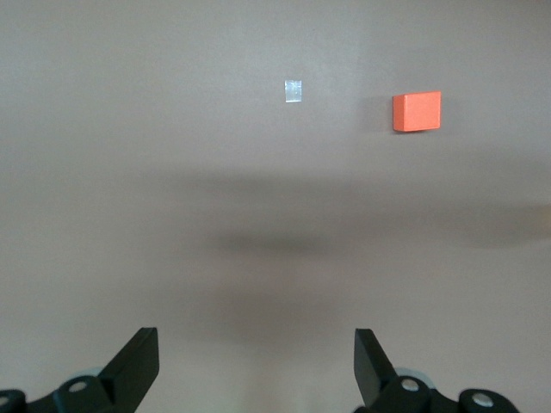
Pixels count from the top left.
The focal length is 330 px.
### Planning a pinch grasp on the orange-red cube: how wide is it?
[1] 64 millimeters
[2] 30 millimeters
1

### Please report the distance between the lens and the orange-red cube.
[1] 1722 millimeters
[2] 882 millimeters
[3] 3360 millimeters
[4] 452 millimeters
4

